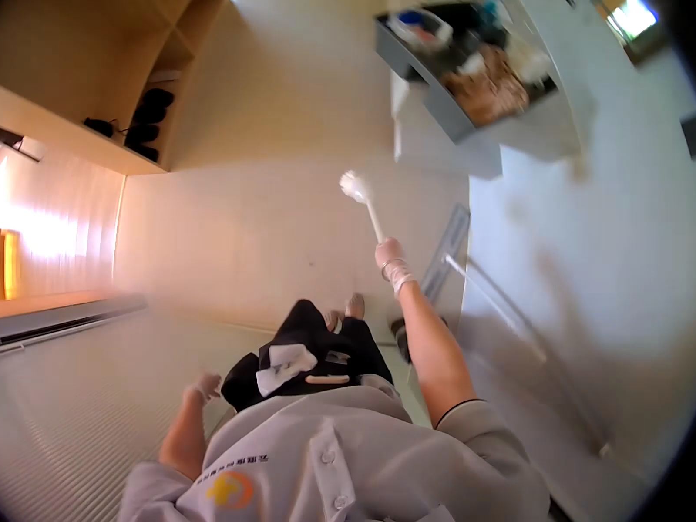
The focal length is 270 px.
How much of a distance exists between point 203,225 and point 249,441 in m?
1.413

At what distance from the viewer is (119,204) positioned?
50.65 inches

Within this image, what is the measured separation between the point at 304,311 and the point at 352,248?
69.0 centimetres

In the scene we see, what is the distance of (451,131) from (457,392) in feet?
1.603

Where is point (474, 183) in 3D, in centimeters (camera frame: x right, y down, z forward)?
(72.3, -42.7, 134.6)

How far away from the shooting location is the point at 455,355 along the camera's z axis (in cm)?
38.3

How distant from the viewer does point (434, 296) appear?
1.401 metres

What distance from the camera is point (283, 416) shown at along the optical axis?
0.776 ft

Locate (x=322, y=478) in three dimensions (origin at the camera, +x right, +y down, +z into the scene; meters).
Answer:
(-0.014, 0.165, 0.153)

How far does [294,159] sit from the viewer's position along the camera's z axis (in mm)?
1427

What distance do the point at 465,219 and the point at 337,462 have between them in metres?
1.488

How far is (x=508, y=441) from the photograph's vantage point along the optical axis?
0.212 metres

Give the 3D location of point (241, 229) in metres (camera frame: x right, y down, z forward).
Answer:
(-0.582, -0.171, 1.381)

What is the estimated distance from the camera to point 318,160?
144.6 centimetres

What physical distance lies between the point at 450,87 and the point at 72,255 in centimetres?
255.0

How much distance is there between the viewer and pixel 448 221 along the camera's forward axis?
55.53 inches

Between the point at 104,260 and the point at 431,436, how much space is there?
2.075 m

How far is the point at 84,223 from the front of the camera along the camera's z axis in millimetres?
1282
